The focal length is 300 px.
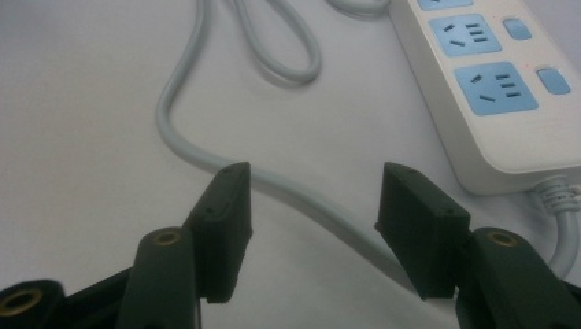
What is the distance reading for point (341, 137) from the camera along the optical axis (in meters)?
0.183

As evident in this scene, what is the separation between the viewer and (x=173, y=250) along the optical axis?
0.210 feet

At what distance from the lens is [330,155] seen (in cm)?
17.8

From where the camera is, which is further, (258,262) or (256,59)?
(256,59)

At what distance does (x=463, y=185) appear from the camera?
16.0 centimetres

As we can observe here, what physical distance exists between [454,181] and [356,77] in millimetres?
92

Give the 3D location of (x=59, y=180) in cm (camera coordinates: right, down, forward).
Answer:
(-14.0, 0.9, 18.0)

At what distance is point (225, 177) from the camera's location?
0.297ft

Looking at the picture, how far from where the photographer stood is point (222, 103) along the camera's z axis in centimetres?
20.1

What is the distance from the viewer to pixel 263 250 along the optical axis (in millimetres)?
155

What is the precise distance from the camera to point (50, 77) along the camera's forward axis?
22.1 cm

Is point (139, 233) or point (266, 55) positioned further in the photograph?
point (266, 55)

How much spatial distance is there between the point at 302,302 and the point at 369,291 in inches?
1.29

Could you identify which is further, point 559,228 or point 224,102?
point 224,102

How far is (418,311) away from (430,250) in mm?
84

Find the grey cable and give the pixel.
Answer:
(202, 158)

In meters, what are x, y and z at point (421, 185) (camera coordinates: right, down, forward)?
(0.037, 0.006, 0.084)

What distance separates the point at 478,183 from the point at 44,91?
289 mm
